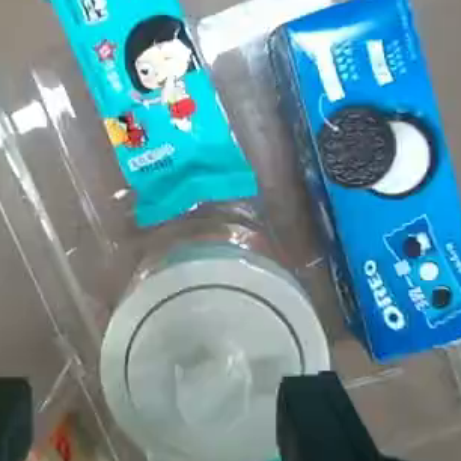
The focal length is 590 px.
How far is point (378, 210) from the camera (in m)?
0.281
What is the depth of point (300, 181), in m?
0.362
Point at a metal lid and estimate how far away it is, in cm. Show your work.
Location: (214, 353)
Opposite edges: (153, 456), (268, 260)
Apparent size = √((268 − 153)² + (456 − 260)²) = 227 px
Actual size ≈ 8.1 cm
Depth = focal length × actual size ÷ apparent size = 590 × 8.1 ÷ 227 = 21.1 cm
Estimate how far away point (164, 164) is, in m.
0.237
